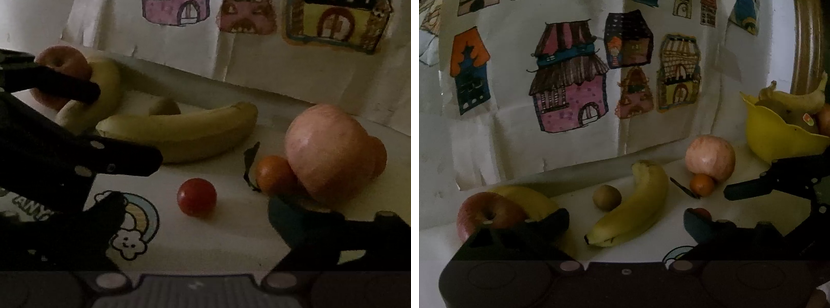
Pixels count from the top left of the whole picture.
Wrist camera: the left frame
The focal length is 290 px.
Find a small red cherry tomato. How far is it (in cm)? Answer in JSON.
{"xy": [197, 196], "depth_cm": 17.2}
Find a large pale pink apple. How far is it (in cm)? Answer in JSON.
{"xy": [327, 154], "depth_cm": 15.8}
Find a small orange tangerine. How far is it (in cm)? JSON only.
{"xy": [274, 173], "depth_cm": 18.1}
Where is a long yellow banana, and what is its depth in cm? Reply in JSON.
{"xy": [182, 130], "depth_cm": 21.1}
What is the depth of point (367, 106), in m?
0.213
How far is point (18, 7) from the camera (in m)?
0.357
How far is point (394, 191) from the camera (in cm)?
18.7
